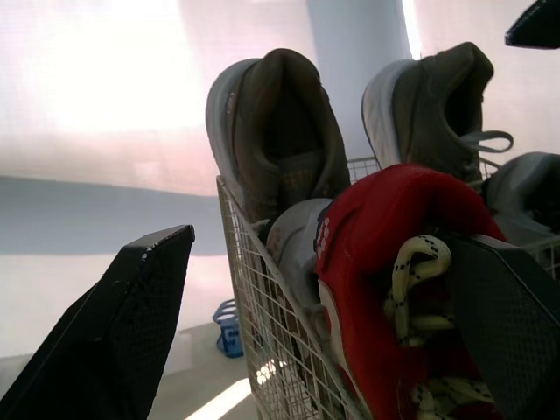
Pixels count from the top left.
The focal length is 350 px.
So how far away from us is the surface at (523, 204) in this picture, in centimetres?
approx. 23.3 centimetres
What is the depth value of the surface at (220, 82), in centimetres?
approx. 27.3 centimetres
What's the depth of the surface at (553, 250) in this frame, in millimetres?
approx. 220 millimetres
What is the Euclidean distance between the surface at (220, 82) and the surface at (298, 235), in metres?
approx. 0.151 metres
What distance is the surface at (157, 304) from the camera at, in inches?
approx. 2.9 inches
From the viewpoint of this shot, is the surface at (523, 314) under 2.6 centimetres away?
no
